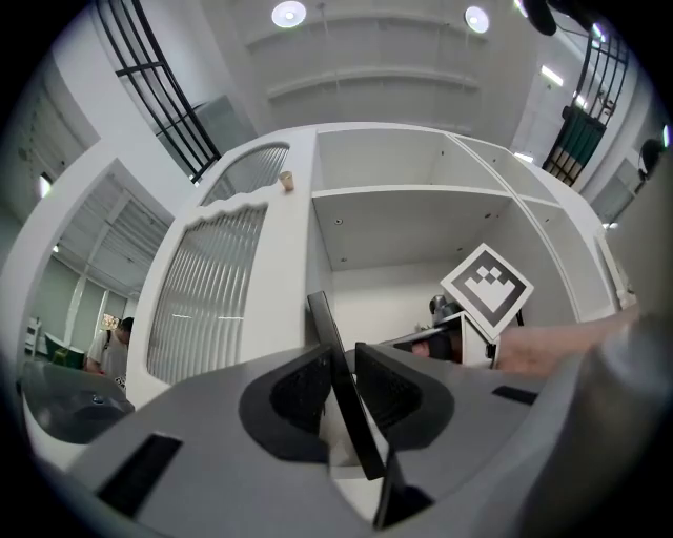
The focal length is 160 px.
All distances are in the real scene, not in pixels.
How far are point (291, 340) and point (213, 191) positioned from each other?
1.134ft

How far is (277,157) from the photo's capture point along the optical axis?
28.9 centimetres

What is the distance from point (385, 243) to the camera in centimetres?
32.9

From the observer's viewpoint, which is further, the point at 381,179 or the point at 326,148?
the point at 381,179

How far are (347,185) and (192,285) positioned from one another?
1.712 feet

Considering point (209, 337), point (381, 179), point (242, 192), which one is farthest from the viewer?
point (381, 179)

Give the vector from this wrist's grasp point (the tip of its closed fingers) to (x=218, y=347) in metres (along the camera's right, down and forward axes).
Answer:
(-0.123, 0.022, 0.009)

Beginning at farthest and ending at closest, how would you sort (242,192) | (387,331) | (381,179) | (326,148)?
(381,179)
(326,148)
(387,331)
(242,192)

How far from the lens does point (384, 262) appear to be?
400 mm

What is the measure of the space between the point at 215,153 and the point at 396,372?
2789mm

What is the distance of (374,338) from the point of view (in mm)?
339

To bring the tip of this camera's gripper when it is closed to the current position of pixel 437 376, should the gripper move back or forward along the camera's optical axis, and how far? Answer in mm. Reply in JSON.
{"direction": "back", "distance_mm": 59}

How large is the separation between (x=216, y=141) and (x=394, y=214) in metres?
3.886

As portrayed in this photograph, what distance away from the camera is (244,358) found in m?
0.112

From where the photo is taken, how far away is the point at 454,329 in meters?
0.104

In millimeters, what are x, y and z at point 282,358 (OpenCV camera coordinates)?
(-30, 48, 74)

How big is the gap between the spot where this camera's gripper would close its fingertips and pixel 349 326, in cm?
26.4

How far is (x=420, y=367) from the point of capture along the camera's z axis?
6.2 centimetres

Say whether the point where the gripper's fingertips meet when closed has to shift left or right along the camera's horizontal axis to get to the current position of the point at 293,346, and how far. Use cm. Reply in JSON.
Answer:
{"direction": "left", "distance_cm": 4.4}

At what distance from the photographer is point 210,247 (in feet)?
0.599

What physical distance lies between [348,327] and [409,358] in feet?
0.991

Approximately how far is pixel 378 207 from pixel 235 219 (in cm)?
22.0

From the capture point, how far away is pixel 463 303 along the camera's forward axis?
101 millimetres

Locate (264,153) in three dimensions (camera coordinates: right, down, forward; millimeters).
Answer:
(-182, -275, 314)

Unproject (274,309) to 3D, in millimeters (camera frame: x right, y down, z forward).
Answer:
(-57, 37, 131)

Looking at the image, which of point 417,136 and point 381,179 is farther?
point 381,179
